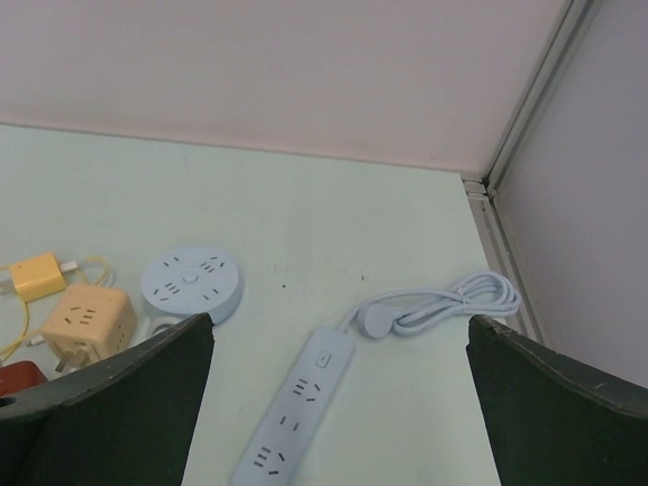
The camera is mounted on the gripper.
Q1. In the picture, does the round plug near column 373, row 318 sit to the left or to the right of the jaws of the gripper?
A1. right

Q2. If the robot picked up the round plug near column 373, row 318 and carried it over to the strip near column 297, row 415, would it move up or down in the image?
A2. down

Q3. The strip near column 297, row 415 moves left: farther from gripper?
A3. yes

